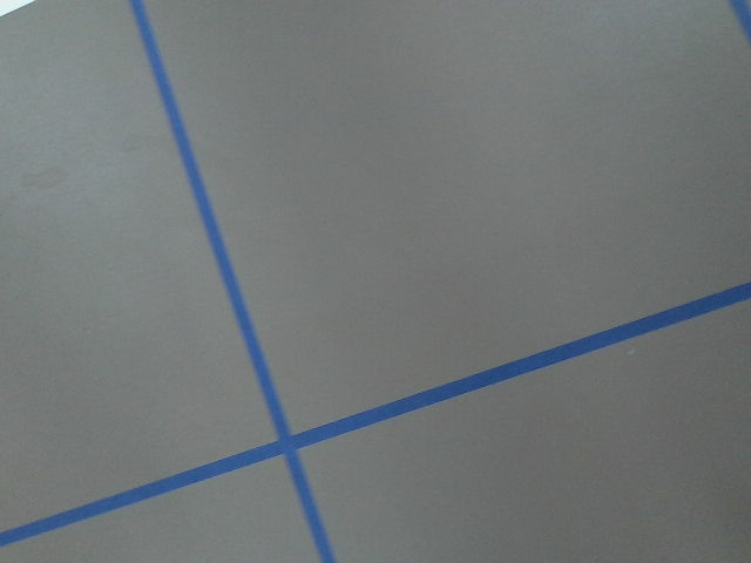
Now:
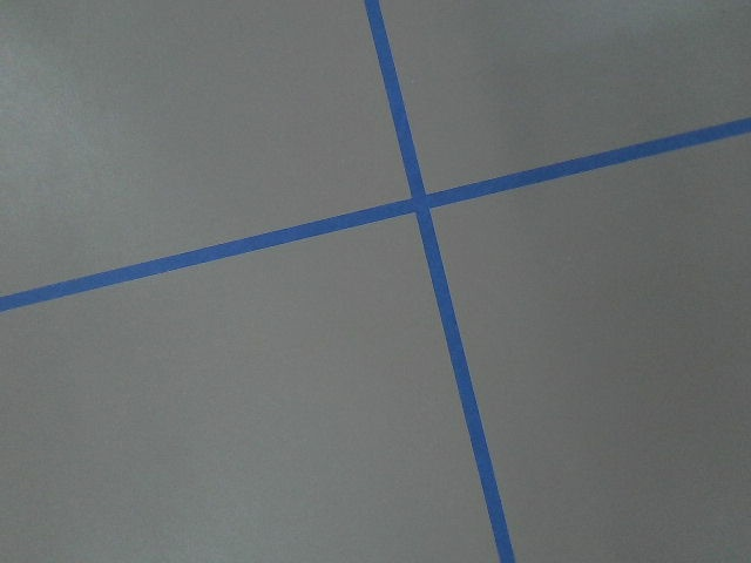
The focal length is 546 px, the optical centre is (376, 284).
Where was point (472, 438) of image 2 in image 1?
out of view
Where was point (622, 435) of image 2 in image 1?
out of view
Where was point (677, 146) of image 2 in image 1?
[512, 372]
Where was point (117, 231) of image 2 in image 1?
out of view
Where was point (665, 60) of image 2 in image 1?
[491, 285]
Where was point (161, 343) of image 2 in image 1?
out of view
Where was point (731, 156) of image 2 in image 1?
[570, 378]
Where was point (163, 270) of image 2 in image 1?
[36, 530]
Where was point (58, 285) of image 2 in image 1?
out of view
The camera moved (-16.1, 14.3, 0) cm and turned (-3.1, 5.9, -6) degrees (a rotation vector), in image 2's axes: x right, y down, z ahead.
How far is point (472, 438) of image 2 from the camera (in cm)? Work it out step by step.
Same point in image 1: out of view, so can't triangulate
Depth by eye ≈ 37.6 cm
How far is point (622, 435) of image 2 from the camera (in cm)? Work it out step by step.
Same point in image 1: out of view, so can't triangulate
Depth by eye ≈ 37.4 cm
